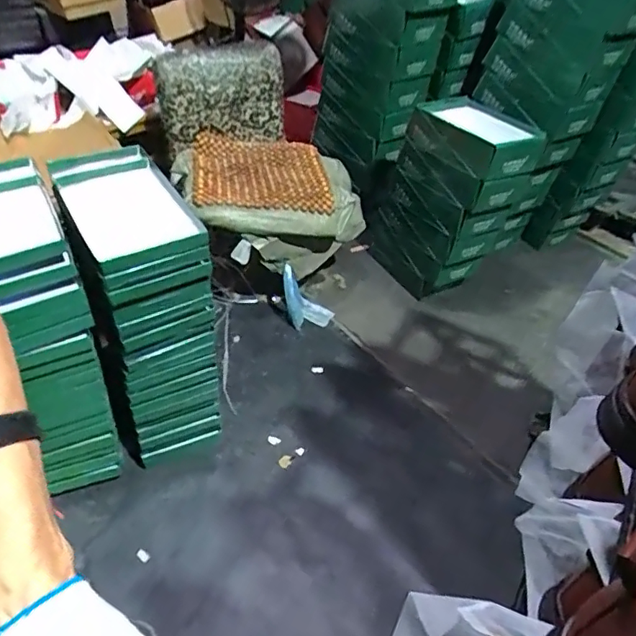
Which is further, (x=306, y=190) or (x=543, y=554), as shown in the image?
(x=306, y=190)

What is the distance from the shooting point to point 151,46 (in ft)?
5.89

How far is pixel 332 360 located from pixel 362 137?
2.626 feet

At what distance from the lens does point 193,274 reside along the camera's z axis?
3.446 ft

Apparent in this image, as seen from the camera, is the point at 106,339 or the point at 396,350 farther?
the point at 396,350

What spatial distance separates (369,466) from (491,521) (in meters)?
0.32

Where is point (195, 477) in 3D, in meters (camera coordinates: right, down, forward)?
(-0.302, 0.393, 1.303)

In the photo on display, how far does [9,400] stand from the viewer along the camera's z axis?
0.36 metres

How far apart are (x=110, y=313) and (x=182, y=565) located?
583 millimetres

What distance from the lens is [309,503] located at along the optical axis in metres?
1.28

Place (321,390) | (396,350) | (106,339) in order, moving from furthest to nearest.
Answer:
1. (396,350)
2. (321,390)
3. (106,339)

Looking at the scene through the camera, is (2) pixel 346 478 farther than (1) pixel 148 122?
No

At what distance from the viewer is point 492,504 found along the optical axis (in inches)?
51.53

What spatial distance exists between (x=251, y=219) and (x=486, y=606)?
1.22 meters

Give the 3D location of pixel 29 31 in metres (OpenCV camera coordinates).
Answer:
(-0.932, -0.928, 1.711)

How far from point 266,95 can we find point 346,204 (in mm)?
444

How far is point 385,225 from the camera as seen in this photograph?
1877mm

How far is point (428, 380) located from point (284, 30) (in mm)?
1698

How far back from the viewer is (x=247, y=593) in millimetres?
1133

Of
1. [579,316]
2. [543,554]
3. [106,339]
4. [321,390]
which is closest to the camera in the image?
[543,554]

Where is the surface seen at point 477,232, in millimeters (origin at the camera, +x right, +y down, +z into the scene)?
(496, -268, 1647)

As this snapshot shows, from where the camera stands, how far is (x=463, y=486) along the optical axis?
135.4 cm

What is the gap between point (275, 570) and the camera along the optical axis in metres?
1.16
